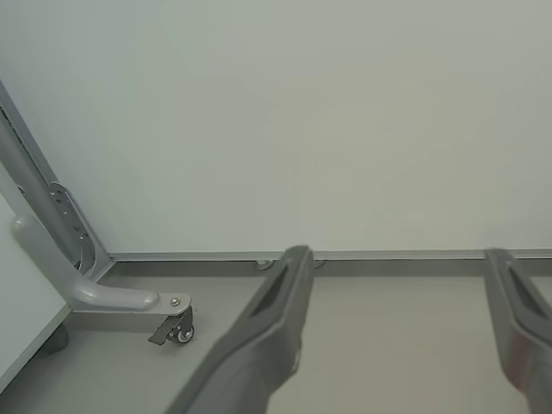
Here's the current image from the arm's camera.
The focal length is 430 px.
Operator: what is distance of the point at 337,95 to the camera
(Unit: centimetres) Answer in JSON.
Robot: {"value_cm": 59.6}
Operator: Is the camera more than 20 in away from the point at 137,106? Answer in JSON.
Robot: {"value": true}
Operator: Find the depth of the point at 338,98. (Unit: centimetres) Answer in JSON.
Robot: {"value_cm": 59.6}
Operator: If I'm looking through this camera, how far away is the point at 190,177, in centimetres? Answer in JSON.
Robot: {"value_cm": 75.7}
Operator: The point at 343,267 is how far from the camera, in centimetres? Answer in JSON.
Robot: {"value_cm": 82.9}
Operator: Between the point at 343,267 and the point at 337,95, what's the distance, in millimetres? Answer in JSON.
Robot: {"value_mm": 361}
